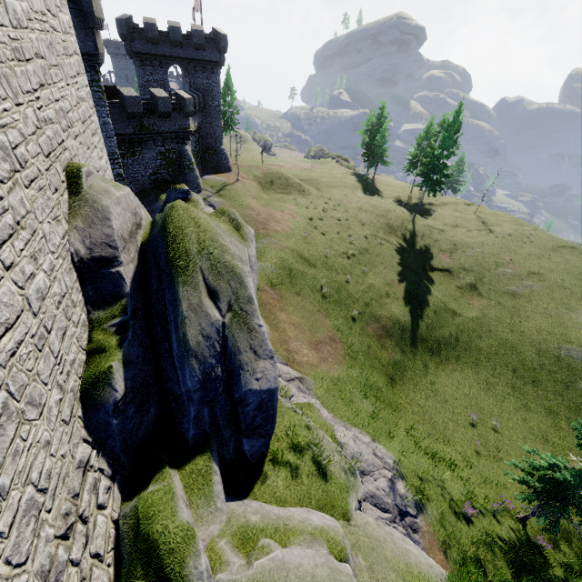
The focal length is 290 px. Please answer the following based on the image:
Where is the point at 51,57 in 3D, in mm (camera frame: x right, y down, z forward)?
(-5417, -5273, 6578)

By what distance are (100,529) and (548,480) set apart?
1623 cm

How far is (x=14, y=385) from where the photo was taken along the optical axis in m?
3.82

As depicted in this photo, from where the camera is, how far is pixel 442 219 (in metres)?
47.9

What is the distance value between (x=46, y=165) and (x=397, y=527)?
16.9 metres

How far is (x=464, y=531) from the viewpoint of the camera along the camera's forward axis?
13.0m

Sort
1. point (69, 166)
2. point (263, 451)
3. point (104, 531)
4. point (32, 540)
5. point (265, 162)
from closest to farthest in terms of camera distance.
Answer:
point (32, 540) < point (104, 531) < point (69, 166) < point (263, 451) < point (265, 162)

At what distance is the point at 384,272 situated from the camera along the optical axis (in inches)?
1291

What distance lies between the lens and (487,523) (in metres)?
14.1

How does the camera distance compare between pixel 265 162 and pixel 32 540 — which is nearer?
pixel 32 540

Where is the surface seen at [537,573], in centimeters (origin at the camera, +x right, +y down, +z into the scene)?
(1089, 1245, 1284)

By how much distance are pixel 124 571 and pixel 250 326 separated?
209 inches

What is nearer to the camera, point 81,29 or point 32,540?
point 32,540

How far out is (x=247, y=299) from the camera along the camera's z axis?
8398 mm

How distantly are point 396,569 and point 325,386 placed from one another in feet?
34.5

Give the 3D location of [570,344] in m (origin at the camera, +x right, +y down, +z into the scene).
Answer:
(25.37, 4.83, 26.41)

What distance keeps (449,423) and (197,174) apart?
116 ft

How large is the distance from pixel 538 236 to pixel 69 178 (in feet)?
187

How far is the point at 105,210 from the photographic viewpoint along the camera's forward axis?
693cm

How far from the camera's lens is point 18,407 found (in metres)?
3.85

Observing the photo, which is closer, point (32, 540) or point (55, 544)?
point (32, 540)

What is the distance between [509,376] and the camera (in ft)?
83.6

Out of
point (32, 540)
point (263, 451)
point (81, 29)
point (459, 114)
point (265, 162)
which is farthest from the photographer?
point (265, 162)
